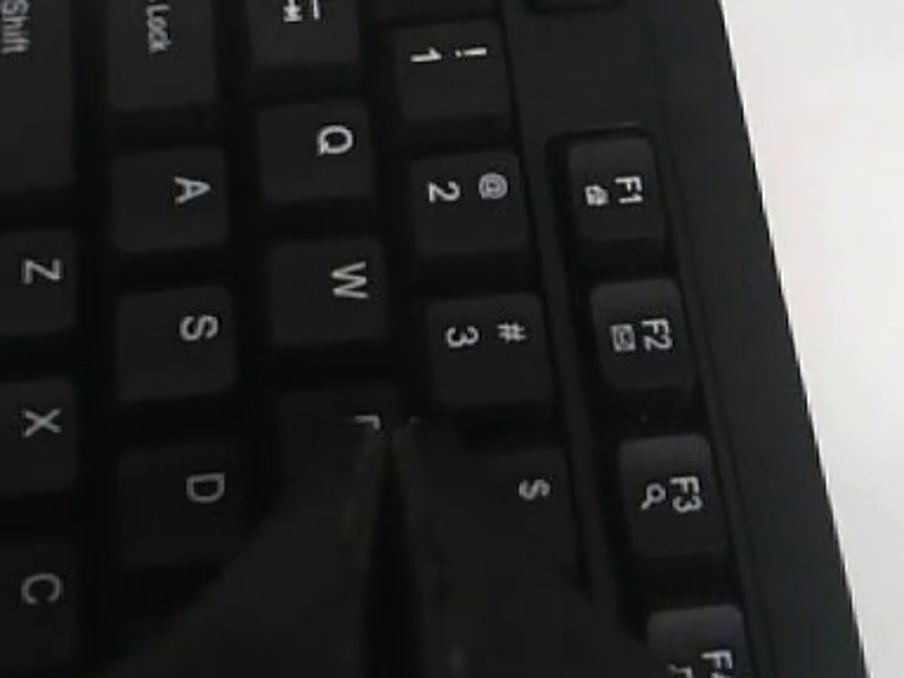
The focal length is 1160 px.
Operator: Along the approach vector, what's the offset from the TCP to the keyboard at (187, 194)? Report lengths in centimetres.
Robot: roughly 3.9 cm
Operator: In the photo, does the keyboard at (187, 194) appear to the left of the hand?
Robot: yes
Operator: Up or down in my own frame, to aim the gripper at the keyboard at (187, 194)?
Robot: up
